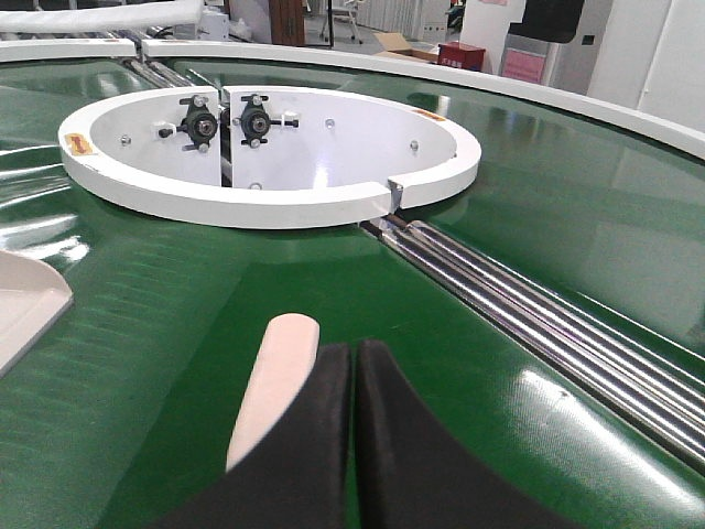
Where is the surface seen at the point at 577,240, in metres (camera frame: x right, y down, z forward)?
(0.289, -0.006, 0.696)

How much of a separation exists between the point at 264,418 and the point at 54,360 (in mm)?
203

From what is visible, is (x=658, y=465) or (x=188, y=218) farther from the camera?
(x=188, y=218)

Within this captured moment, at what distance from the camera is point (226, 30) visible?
79.88 inches

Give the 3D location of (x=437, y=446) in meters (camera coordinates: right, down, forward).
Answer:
(0.012, 0.028, 0.077)

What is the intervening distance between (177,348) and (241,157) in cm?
75.3

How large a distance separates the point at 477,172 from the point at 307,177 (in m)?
0.409

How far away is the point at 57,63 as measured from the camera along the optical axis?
51.13 inches

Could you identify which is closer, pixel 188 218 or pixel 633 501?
pixel 633 501

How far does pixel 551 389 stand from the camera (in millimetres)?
434

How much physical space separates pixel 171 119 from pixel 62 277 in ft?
1.823

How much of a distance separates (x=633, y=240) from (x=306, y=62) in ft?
3.864

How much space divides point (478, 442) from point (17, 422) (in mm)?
307

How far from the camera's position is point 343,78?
1511 millimetres

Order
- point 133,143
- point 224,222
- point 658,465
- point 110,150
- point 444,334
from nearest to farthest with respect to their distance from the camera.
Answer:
1. point 658,465
2. point 444,334
3. point 224,222
4. point 110,150
5. point 133,143

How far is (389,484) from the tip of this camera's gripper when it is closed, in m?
0.053

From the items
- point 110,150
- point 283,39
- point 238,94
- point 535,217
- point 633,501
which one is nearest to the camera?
point 633,501

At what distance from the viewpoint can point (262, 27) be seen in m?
2.098

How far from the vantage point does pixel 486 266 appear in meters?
0.613

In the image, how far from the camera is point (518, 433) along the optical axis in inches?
15.35

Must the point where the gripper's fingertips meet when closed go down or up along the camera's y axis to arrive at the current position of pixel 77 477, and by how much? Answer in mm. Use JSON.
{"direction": "down", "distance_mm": 107}

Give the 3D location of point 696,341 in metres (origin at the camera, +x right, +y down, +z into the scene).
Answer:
(0.329, 0.091, 0.520)

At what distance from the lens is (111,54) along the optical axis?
139.8cm

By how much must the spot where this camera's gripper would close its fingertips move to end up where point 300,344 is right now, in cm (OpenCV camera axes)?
(-3.4, 3.6, 24.5)

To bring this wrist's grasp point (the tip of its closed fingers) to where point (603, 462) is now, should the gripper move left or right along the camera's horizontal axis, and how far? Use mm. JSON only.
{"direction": "right", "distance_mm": 172}

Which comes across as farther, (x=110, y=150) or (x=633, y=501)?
(x=110, y=150)

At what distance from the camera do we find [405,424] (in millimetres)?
83
